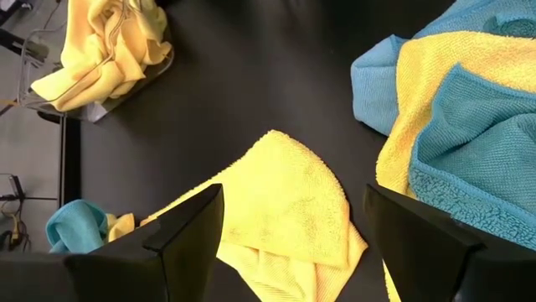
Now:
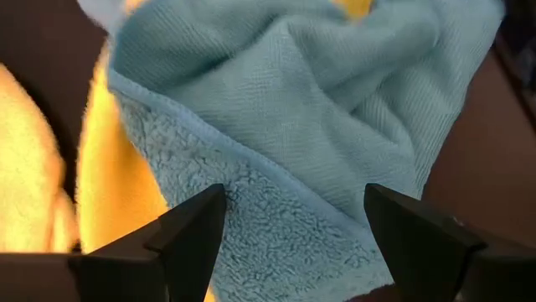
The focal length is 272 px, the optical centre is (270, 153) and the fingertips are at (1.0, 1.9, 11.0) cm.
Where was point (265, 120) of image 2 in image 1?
[508, 181]
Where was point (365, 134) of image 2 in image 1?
out of view
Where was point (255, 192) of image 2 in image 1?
[506, 225]
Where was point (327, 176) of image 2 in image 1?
out of view
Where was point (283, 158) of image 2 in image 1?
[526, 205]
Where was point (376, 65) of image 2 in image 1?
out of view
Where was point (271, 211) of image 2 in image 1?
[521, 238]
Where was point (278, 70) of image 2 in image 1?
[515, 151]
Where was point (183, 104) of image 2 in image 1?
[455, 175]
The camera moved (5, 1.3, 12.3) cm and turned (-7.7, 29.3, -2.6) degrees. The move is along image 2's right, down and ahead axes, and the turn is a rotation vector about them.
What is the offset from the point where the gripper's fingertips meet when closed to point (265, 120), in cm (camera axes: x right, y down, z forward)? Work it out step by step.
Match in image 1: (508, 181)
Lens distortion: small
Corrected for the turn = (508, 181) rotated by (7.7, -29.3, 2.6) degrees = (326, 147)
Shift in x = 326 - 265 = 61 px
Pixels from centre = 326 - 270 = 56 px
Depth = (focal length * move right - pixels from centre * move ahead) / shift = (272 * 5 - 56 * 12.3) / 61 = (1360 - 688.8) / 61 = 671.2 / 61 = 11.0 cm
Right of the camera = (x - centre x) * depth / focal length = (265 - 270) * 11.0 / 272 = -0.2 cm
Down from the camera = (y - centre y) * depth / focal length = (120 - 153) * 11.0 / 272 = -1.3 cm
From the fingertips = (right, down, depth) - fingertips = (-0.2, -1.3, 11.0) - (1.0, 1.9, 11.0) = (-1.2, -3.2, 0.0) cm
Between the fingers? no
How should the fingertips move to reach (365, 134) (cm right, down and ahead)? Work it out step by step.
Match in image 1: out of view, so can't triangulate
Estimated depth ≈ 12.3 cm
Right of the camera = (x - centre x) * depth / focal length = (365 - 270) * 12.3 / 272 = 4.3 cm
Down from the camera = (y - centre y) * depth / focal length = (134 - 153) * 12.3 / 272 = -0.9 cm
From the fingertips = (right, down, depth) - fingertips = (4.3, -0.9, 12.3) - (1.0, 1.9, 11.0) = (3.3, -2.8, 1.3) cm
Between the fingers? no
